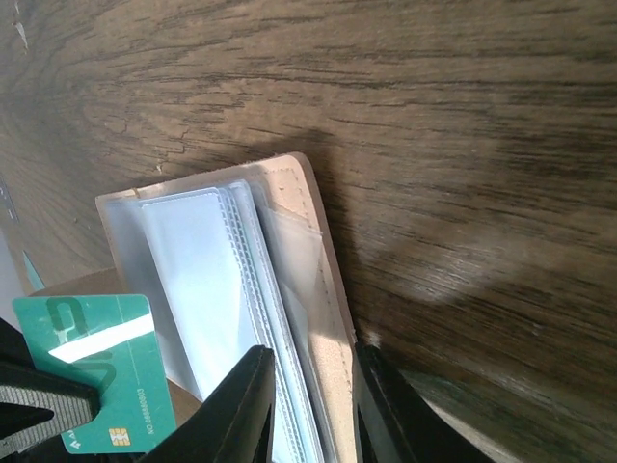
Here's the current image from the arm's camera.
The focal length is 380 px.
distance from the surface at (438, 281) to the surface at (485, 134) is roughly 31 mm
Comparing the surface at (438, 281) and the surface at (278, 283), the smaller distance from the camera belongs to the surface at (438, 281).
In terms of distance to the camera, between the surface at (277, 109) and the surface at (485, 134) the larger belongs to the surface at (277, 109).
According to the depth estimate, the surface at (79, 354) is 154 mm from the camera.
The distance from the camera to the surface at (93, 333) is 150 mm.
